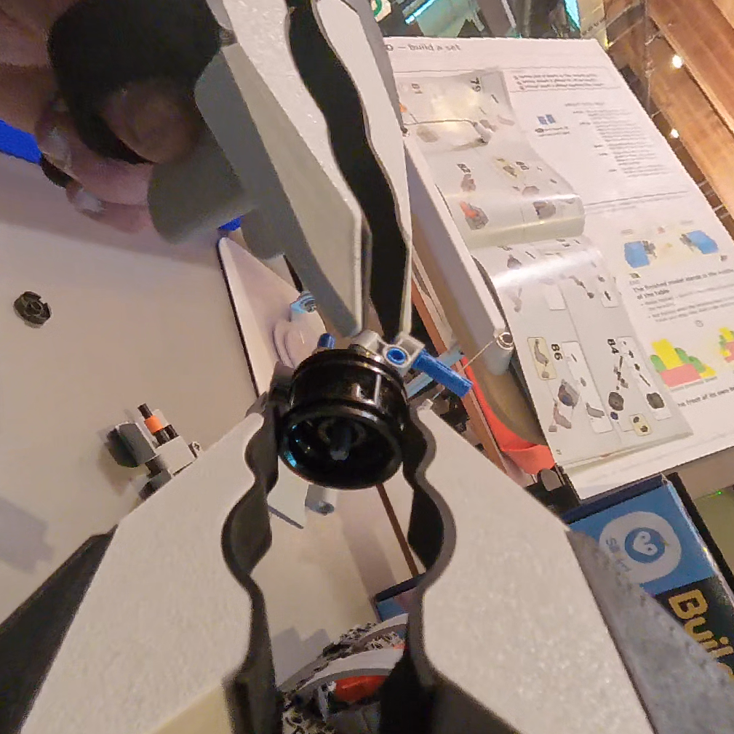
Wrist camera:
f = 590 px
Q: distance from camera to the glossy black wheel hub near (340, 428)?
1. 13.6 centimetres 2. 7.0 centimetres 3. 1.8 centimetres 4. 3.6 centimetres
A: 1. 13.6 centimetres
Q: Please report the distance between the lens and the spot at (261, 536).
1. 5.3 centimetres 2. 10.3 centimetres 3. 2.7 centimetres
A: 2. 10.3 centimetres
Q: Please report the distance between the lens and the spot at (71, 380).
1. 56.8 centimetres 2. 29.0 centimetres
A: 2. 29.0 centimetres
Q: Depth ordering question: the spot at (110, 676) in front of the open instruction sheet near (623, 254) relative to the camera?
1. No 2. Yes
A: 2. Yes
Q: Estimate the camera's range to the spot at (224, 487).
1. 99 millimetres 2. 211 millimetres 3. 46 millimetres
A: 1. 99 millimetres
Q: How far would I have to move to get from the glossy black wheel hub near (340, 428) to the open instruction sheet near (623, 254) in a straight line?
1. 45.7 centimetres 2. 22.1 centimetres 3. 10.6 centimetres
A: 1. 45.7 centimetres
